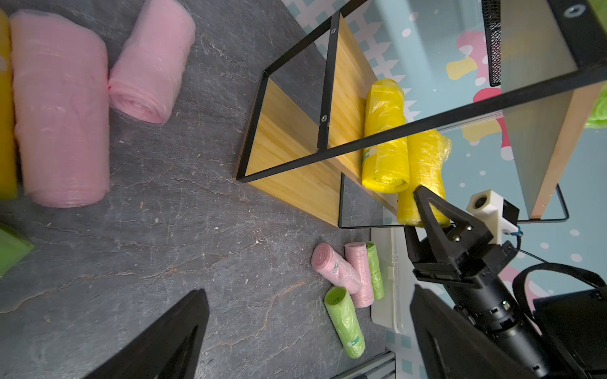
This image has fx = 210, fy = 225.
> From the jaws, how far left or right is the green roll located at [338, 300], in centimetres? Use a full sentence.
For the fingers to line up with the green roll located at [338, 300], the hand should shift 6.5 cm right.
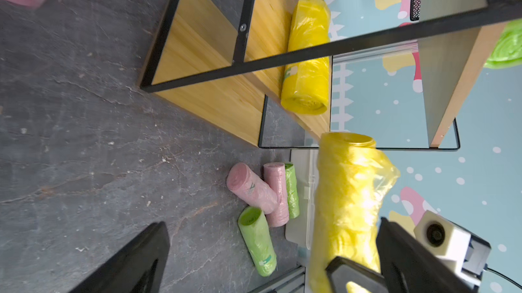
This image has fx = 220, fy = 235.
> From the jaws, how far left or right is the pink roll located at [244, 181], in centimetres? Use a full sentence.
For the fingers to line up with the pink roll located at [244, 181], the hand should shift 4.6 cm left.
